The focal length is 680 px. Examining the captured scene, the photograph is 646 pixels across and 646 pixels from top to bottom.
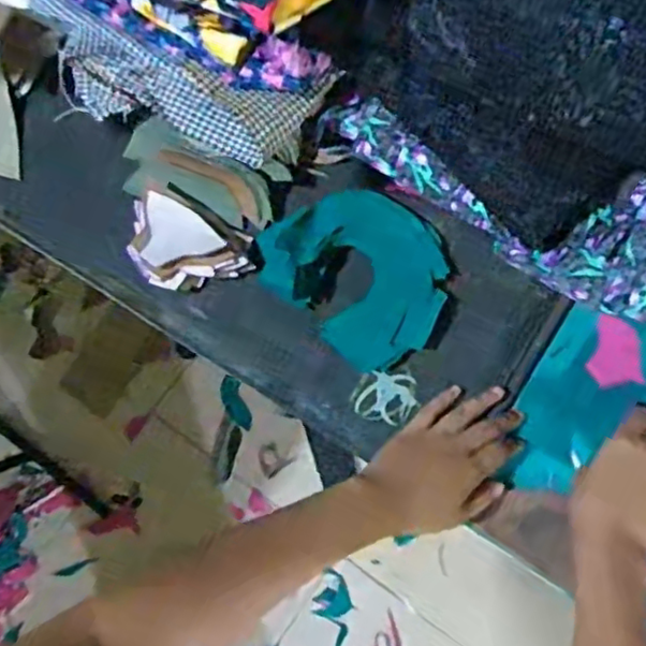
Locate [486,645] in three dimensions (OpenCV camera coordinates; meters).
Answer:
(0.264, 0.520, 1.077)

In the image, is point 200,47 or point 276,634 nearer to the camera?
point 200,47

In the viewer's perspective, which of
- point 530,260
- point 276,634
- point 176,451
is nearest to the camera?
point 530,260

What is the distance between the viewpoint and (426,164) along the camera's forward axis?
1.012ft

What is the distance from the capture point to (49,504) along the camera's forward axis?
115.6 centimetres

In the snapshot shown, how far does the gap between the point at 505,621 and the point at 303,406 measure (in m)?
0.739

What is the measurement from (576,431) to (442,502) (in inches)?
5.53

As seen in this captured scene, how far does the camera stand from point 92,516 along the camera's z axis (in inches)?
45.64

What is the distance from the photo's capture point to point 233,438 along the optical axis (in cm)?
117.5

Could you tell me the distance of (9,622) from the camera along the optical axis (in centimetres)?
108.3

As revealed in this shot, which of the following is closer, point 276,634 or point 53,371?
point 276,634

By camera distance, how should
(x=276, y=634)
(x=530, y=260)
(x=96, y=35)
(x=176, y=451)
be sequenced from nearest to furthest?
1. (x=530, y=260)
2. (x=96, y=35)
3. (x=276, y=634)
4. (x=176, y=451)

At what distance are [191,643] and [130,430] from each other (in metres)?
0.374

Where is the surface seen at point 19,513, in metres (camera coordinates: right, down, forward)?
(-0.515, 0.324, 1.145)

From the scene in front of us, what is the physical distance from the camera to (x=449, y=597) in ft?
3.630

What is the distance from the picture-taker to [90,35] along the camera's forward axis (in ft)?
1.094

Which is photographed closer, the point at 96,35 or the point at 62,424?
the point at 96,35

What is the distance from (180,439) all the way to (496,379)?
766 mm

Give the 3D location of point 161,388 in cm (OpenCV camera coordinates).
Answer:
(-29.3, 12.0, 122.6)

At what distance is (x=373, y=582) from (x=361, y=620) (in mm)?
64

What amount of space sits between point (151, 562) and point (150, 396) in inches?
11.33

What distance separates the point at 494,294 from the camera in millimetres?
579

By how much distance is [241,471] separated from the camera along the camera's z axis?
1.162 meters
